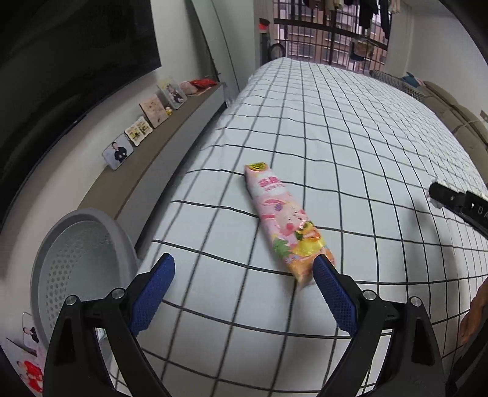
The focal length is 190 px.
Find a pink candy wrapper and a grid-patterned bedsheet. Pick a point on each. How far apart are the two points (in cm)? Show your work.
Pink candy wrapper: at (295, 240), depth ≈ 13.2 cm
Grid-patterned bedsheet: at (354, 148), depth ≈ 22.9 cm
Gap in the image plane ≈ 16.4 cm
Depth gap = 22.9 - 13.2 = 9.7 cm
Straight-line distance = √(gap in the image plane² + depth gap²) = √(16.4² + 9.7²) = 19.1 cm
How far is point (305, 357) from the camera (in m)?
0.094
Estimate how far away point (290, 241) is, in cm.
13.4
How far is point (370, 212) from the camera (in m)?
0.164
